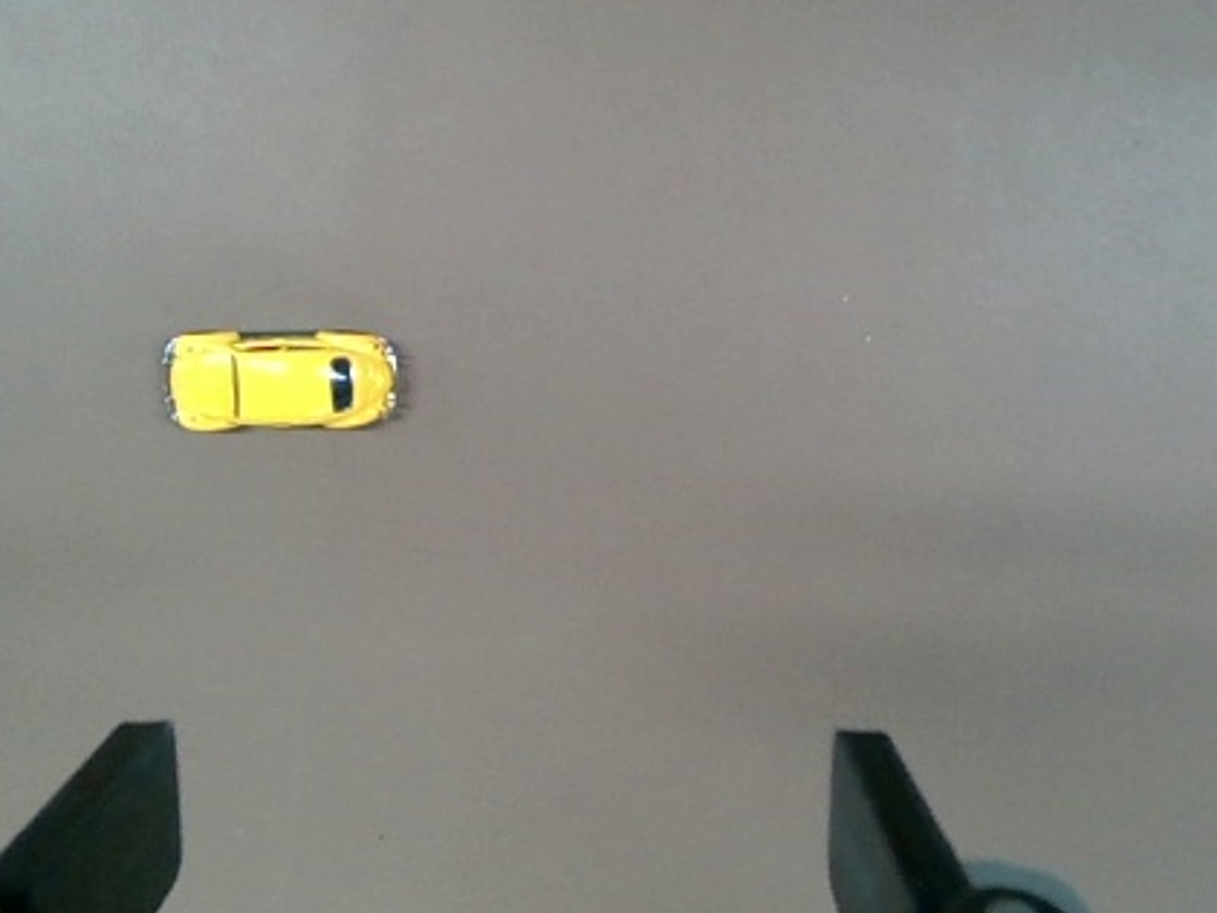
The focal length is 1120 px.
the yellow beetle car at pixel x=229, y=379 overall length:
11 cm
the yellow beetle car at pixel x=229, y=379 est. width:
4 cm
